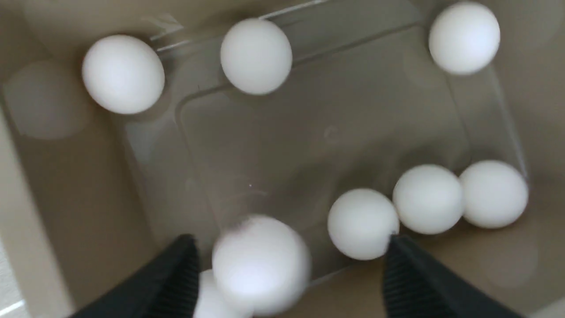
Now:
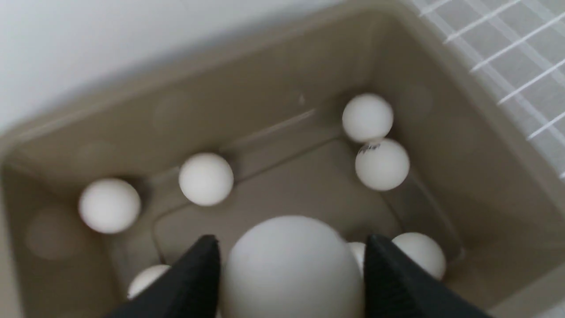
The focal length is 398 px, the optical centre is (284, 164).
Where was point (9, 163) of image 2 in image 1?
out of view
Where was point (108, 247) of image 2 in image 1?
[119, 129]
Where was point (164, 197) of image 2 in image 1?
[195, 73]
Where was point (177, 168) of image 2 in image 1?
[209, 36]
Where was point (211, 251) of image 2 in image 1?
on the gripper
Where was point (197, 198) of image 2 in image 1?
[243, 83]
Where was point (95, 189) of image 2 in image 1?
[106, 50]
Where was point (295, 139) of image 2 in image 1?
[363, 20]
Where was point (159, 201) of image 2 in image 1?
[185, 78]
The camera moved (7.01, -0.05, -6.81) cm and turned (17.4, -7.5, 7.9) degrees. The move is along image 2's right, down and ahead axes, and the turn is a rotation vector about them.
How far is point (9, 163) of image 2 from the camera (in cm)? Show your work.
In image 1: out of view, so can't triangulate
Depth ≈ 23.9 cm
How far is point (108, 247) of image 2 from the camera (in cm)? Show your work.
In image 1: (119, 129)
Lens distortion: small
Corrected for the turn = (119, 129) rotated by (-17.4, 7.5, -7.9) degrees = (179, 269)
Disparity in x = 179 - 108 = 71 px
Pixels from centre = 179 - 284 = -105 px
Depth = (focal length · move right - pixels from centre · move ahead) / disparity = (398 · 7.01 - (-105) · (-6.81)) / 71 = (2789.98 - 715.05) / 71 = 2074.93 / 71 = 29.2 cm
